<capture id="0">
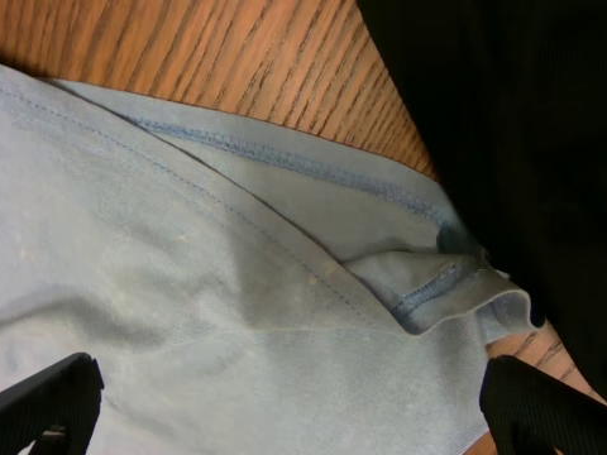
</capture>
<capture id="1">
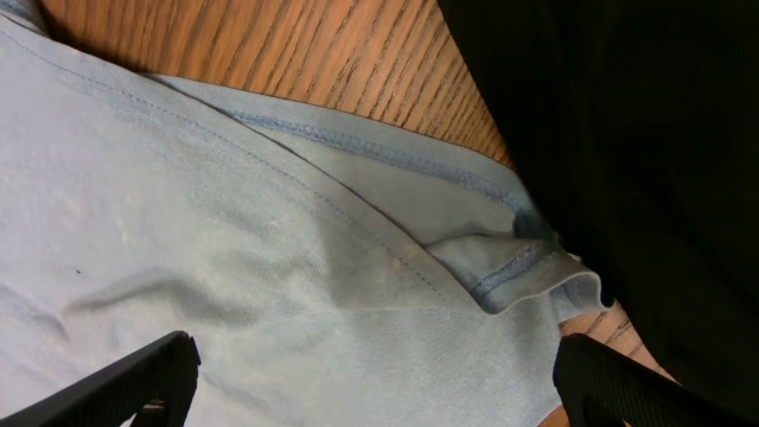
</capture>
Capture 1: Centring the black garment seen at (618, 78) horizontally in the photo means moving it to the left.
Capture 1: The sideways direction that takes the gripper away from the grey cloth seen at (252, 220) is right.
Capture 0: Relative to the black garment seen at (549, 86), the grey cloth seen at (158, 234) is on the left in the image.
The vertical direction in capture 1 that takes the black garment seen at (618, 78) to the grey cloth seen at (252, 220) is down.
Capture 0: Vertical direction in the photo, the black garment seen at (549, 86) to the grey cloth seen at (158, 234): down.
